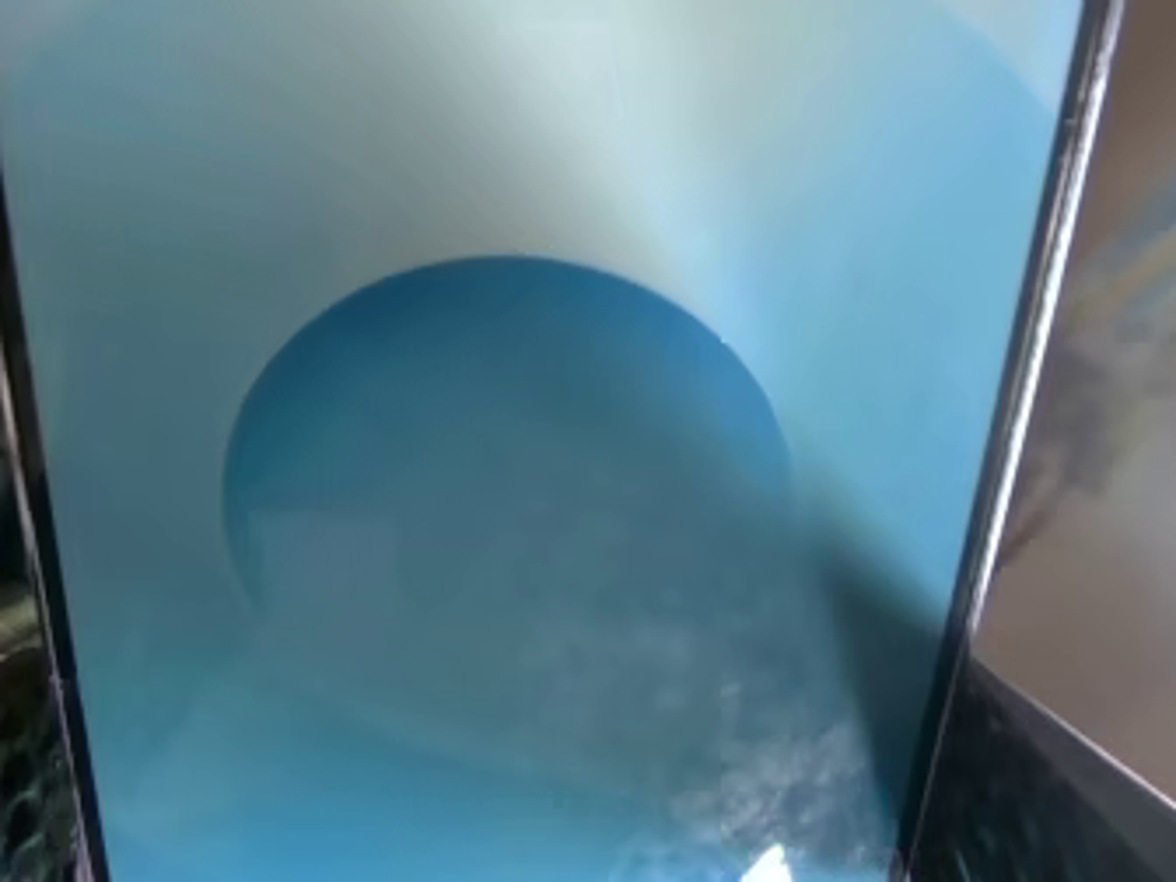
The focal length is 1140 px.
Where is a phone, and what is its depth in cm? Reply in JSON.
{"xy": [533, 141], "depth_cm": 7.1}
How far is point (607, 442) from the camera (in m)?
0.08
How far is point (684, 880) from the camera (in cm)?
9.3
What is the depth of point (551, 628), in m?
0.08
